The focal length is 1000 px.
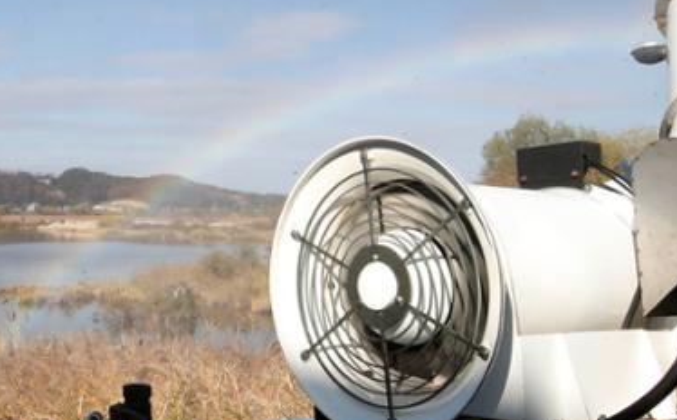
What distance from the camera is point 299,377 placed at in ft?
9.52

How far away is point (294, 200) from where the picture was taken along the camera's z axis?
2.99 metres

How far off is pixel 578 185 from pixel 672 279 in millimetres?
513

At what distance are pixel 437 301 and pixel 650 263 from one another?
56 cm

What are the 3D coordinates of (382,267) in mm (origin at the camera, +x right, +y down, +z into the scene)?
(117, 151, 2673)

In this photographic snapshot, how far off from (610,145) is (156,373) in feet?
19.5

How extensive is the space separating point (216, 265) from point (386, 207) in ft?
38.5

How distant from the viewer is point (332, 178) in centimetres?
294

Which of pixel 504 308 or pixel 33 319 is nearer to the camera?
pixel 504 308

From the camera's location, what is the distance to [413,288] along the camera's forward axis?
266 centimetres

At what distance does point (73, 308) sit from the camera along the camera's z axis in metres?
11.0

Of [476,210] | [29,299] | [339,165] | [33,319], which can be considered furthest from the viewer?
[29,299]

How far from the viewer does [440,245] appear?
2686mm

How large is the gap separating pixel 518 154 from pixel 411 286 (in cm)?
73

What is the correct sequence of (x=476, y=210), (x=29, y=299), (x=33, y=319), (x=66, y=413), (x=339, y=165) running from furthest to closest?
(x=29, y=299) → (x=33, y=319) → (x=66, y=413) → (x=339, y=165) → (x=476, y=210)

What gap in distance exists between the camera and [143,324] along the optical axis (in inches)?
384

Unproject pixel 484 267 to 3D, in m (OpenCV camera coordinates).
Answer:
(0.37, 0.15, 2.58)

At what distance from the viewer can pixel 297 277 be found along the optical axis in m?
3.00

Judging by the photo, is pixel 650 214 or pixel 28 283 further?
pixel 28 283

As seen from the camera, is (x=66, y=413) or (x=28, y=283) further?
(x=28, y=283)

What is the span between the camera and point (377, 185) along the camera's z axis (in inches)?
115

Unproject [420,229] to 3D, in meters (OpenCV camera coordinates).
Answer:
(0.23, 0.05, 2.81)

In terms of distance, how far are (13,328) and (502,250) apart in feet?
24.4
